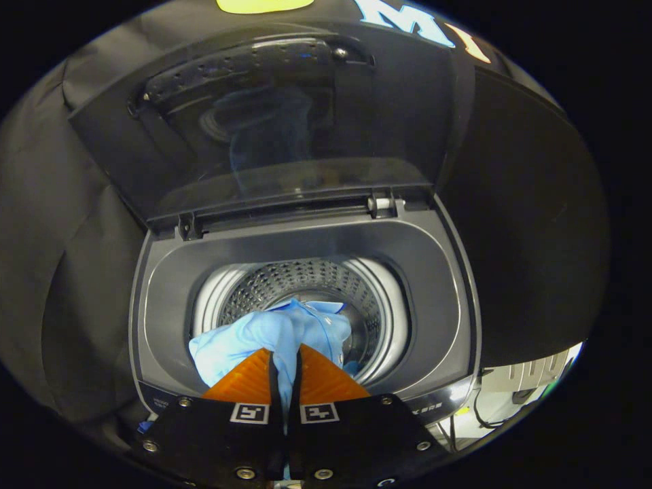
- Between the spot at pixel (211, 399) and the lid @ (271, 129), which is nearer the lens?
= spot at pixel (211, 399)
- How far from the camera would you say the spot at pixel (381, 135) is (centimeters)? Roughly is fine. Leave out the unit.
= 21
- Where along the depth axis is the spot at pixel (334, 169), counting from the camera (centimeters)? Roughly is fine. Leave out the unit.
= 26
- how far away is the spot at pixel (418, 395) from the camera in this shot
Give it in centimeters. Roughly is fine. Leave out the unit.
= 14
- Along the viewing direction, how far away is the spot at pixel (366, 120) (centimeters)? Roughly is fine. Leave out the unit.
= 19
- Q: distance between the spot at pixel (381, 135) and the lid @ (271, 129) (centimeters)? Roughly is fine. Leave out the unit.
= 12
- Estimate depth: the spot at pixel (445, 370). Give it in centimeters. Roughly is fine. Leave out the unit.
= 16
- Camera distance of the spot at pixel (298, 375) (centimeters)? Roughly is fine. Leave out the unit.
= 9
